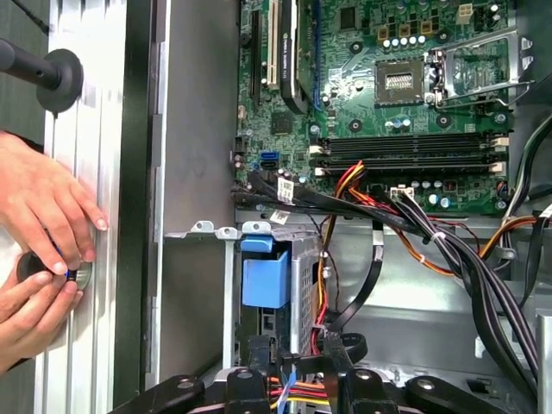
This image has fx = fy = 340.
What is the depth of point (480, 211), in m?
0.285
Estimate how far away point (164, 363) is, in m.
0.231
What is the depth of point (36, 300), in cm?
36.8
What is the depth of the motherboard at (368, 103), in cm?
30.7
